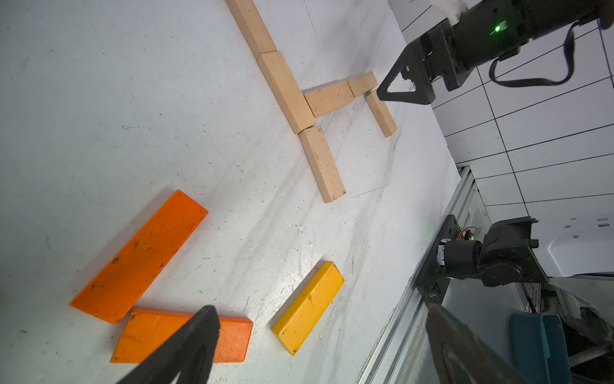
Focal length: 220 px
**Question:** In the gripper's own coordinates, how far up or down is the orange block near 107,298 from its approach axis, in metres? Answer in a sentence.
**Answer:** The TCP, moving up or down in gripper coordinates to center on the orange block near 107,298, needs to go 0.031 m down.

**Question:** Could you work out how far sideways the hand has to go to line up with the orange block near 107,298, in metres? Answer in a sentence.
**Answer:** For the fingers to line up with the orange block near 107,298, the hand should shift 0.135 m left.

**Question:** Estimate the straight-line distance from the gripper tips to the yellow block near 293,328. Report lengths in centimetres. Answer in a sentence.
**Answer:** The distance separating the yellow block near 293,328 from the fingertips is 13.6 cm.

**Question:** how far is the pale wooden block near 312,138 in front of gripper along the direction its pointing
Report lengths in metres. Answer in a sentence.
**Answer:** Along the gripper's pointing direction, the pale wooden block near 312,138 lies ahead of the fingertips by 0.201 m.

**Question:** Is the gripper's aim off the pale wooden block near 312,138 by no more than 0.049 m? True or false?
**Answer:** true

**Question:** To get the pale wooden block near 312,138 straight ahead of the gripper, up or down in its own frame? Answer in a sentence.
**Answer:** For pointing at the pale wooden block near 312,138, the required vertical shift in the end effector's frame is up.

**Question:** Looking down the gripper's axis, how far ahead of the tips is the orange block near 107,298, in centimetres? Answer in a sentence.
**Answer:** The forward offset of the orange block near 107,298 from the gripper's fingertips along the tool axis is 3.3 cm.

